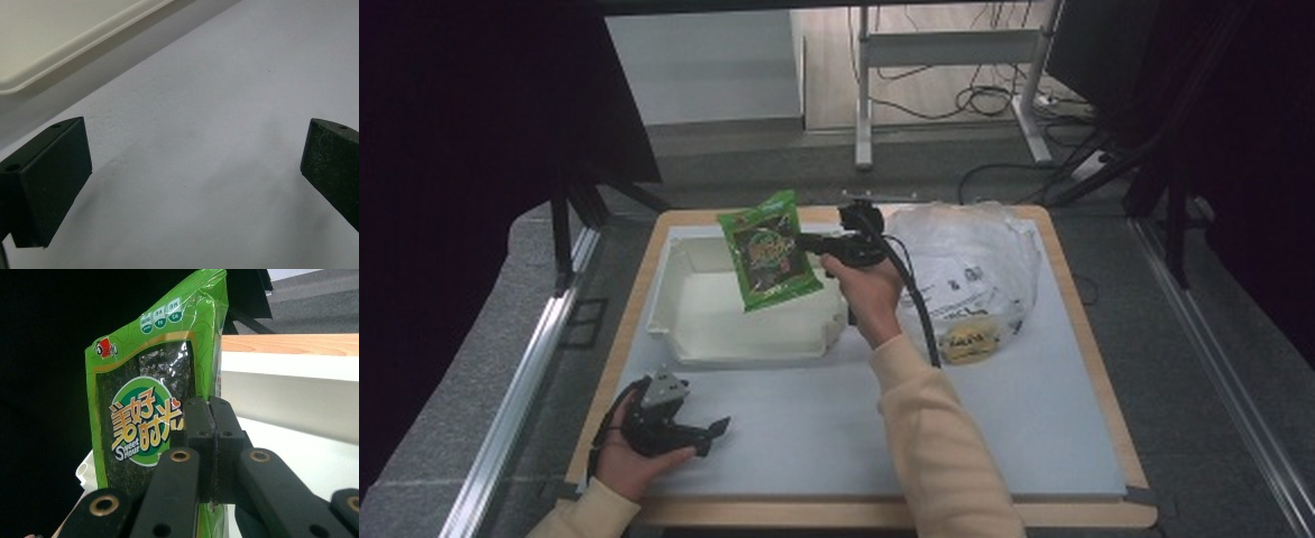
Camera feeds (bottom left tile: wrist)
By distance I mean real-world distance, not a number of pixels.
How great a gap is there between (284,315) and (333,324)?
32.0cm

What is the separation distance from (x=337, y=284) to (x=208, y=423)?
1725 mm

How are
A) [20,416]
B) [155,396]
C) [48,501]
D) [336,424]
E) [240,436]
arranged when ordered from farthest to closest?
[48,501], [20,416], [336,424], [155,396], [240,436]

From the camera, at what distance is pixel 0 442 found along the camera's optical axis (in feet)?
2.99

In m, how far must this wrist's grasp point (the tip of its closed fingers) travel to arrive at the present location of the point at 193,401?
0.009

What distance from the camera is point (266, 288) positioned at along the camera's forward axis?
5.537ft

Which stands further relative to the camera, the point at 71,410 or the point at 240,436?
the point at 71,410

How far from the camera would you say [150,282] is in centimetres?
125.5

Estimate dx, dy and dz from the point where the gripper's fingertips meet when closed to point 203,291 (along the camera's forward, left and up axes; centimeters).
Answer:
(0.8, -0.1, 6.2)

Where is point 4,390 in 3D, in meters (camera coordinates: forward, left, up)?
(0.896, 0.635, 0.047)

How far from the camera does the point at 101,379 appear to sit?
170mm

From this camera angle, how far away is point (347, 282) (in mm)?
1348

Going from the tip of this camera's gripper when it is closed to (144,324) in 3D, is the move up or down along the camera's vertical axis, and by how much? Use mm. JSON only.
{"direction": "up", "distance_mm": 53}

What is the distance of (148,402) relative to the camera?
0.14 m

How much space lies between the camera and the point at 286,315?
4.783 feet

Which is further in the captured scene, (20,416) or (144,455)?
(20,416)

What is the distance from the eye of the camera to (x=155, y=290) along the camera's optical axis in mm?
1280

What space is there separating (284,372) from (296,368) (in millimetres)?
132

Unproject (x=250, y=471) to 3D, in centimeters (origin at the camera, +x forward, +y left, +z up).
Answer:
(6.5, -1.9, -1.8)

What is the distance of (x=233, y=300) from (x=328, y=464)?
1.24 metres

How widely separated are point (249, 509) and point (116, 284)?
1241 mm

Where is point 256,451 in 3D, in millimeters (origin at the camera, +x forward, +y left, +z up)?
(74, -23, -15)

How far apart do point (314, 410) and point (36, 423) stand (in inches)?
40.52

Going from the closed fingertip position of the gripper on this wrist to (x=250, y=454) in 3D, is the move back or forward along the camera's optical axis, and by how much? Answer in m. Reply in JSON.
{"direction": "back", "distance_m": 0.040}

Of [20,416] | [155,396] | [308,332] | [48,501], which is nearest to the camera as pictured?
[155,396]

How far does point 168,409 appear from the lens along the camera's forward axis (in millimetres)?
133

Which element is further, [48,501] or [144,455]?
[48,501]
